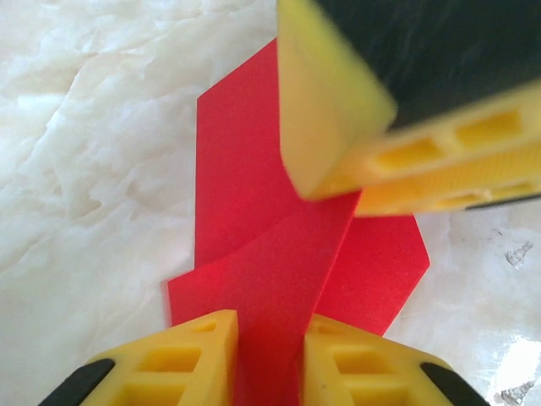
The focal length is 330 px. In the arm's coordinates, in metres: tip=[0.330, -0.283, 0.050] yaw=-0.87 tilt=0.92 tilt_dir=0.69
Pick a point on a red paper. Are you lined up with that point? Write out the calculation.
Red paper: pixel (267, 244)
Going straight down, the gripper lands at: (267, 327)
Gap right in the picture ≈ 0.000 m
Gap up in the picture ≈ 0.021 m
Picture right, in the arm's axes = (cos(yaw), sin(yaw)) = (cos(-0.87), sin(-0.87)) = (0.645, -0.764)
Picture up, in the arm's axes = (-sin(yaw), cos(yaw)) = (0.764, 0.645)
Move = gap right × picture right + gap up × picture up = 0.000 × (0.645, -0.764) + 0.021 × (0.764, 0.645) = (0.016, 0.014) m
Goal = tip + move = (0.330, -0.283) + (0.016, 0.014) = (0.346, -0.269) m
Distance to move = √(0.016² + 0.014²) = 0.021 m
Lined up (within 0.02 m)? 0.021 ≥ 0.02, so no
